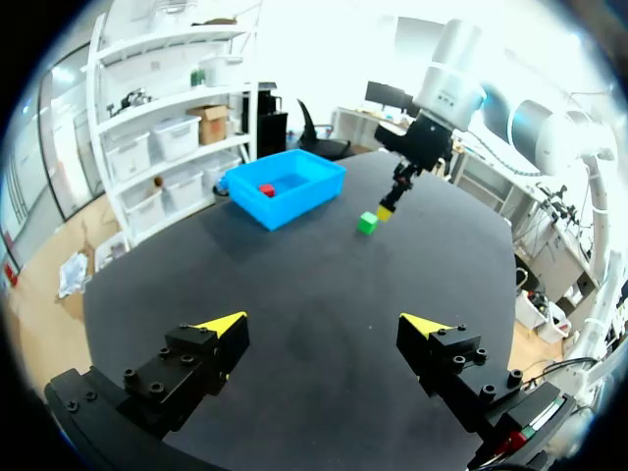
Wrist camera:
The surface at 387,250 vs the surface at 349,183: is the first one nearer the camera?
yes

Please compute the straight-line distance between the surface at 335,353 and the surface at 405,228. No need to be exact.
0.33 m

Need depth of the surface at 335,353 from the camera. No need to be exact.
0.23 m

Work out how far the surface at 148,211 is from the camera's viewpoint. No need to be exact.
1.02 m

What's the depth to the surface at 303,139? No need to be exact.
1.64 m

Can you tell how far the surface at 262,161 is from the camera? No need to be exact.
0.46 m

